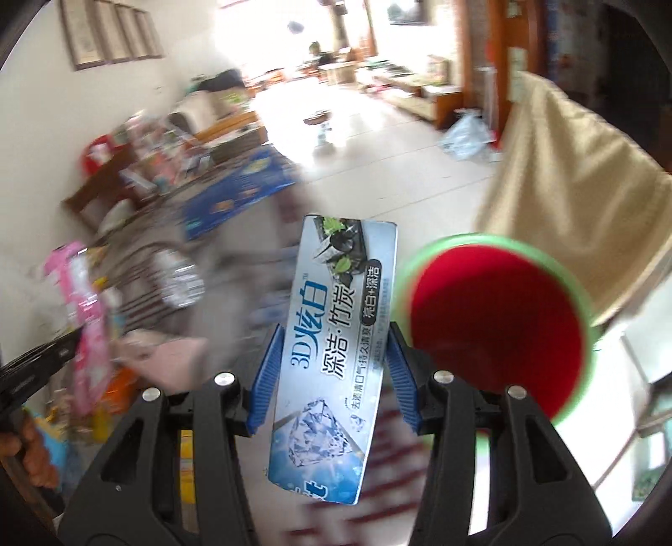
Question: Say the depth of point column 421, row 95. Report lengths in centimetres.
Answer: About 207.6 centimetres.

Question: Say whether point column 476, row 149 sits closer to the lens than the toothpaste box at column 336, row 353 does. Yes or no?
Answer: no

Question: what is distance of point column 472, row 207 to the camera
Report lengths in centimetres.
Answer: The camera is 139.0 centimetres from point column 472, row 207.

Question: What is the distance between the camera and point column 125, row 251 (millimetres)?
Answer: I'd say 531 millimetres.

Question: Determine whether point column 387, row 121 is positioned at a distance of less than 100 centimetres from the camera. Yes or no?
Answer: no

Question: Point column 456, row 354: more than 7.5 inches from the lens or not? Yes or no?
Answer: yes

